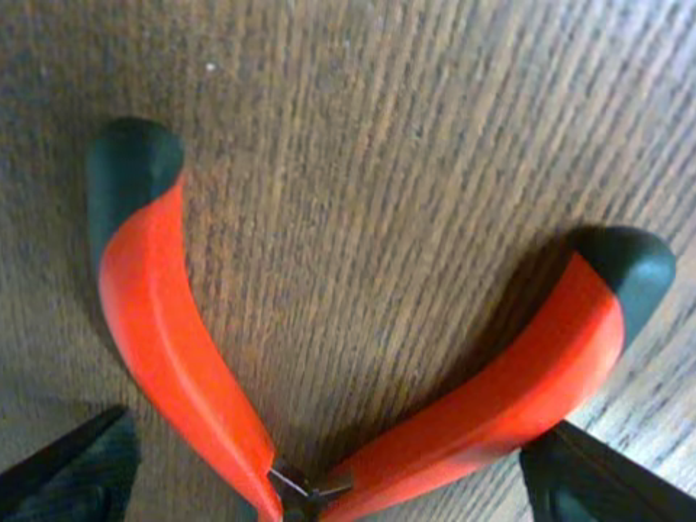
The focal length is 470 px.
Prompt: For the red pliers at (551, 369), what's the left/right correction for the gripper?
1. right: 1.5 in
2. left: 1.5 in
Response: 1

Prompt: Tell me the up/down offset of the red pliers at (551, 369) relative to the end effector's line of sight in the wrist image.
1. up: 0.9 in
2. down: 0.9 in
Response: 1

